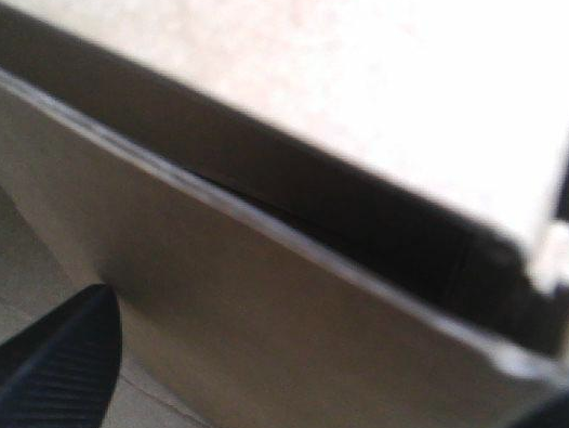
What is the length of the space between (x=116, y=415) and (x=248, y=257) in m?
0.175

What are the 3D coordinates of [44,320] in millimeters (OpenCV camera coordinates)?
(-44, 19, 101)

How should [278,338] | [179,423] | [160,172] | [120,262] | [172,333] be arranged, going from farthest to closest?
1. [179,423]
2. [172,333]
3. [120,262]
4. [278,338]
5. [160,172]

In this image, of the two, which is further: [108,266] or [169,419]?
[169,419]

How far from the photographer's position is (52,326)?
0.098m

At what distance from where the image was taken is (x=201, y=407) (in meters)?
0.195

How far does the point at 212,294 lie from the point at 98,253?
1.43 inches

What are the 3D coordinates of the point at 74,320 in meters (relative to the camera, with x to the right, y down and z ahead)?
(-0.039, 0.019, 0.101)

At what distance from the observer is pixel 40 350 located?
3.56 inches

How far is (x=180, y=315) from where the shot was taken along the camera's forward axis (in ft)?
0.376

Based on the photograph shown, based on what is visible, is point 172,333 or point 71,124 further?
point 172,333

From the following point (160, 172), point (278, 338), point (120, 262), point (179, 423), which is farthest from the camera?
point (179, 423)

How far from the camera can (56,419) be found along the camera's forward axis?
0.311 ft

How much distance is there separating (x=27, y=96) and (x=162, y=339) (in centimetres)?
8.4

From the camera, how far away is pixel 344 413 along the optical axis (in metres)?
0.097

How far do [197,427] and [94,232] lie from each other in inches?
5.34

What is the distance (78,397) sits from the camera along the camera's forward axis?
10.3cm

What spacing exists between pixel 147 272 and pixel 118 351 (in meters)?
0.029

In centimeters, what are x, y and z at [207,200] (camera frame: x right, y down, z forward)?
(-1.0, -0.2, 6.6)

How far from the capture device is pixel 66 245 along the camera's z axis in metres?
0.127

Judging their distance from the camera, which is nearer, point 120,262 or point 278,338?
point 278,338

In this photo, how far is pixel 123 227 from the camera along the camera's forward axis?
92 millimetres

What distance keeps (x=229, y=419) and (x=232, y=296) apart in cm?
10.7
